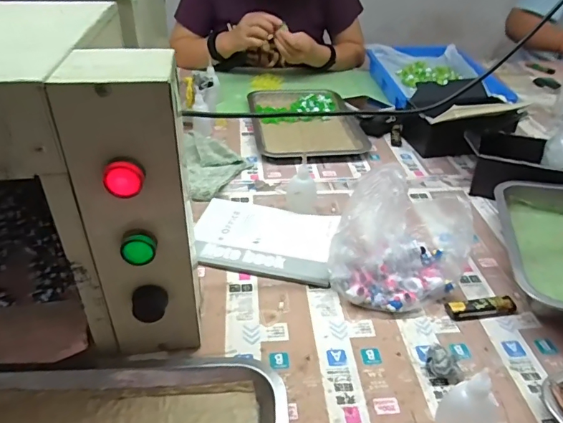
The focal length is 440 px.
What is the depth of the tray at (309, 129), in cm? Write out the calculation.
Opposite edges: (255, 140), (367, 136)
True size ≈ 23.1 cm
Apparent size = √((367 − 255)² + (140 − 136)²) = 112 px
Distance = focal length × true size ÷ apparent size = 440 × 23.1 ÷ 112 = 90.8 cm
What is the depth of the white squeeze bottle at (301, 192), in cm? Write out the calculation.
Opposite edges: (303, 163), (300, 213)
True size ≈ 7.4 cm
Apparent size = √((303 − 300)² + (213 − 163)²) = 50 px
Distance = focal length × true size ÷ apparent size = 440 × 7.4 ÷ 50 = 65.1 cm
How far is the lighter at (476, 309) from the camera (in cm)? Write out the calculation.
Opposite edges: (447, 312), (515, 304)
True size ≈ 8.0 cm
Apparent size = √((515 − 447)² + (312 − 304)²) = 68 px
Distance = focal length × true size ÷ apparent size = 440 × 8.0 ÷ 68 = 51.8 cm
